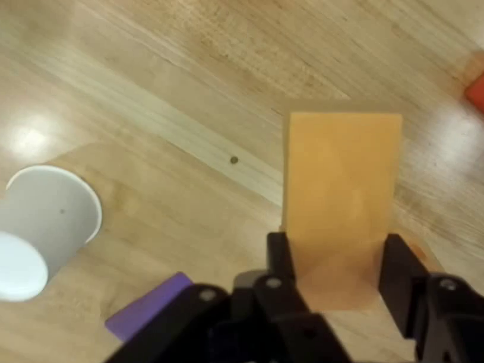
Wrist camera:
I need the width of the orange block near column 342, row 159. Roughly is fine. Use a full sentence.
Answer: The real width of the orange block near column 342, row 159 is roughly 3 centimeters.
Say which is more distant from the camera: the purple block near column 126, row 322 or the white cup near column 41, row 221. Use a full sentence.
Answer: Of the purple block near column 126, row 322 and the white cup near column 41, row 221, the more remote from the camera is the purple block.
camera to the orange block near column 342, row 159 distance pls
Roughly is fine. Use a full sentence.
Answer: From the look of it, the orange block near column 342, row 159 is 13 centimeters from the camera.
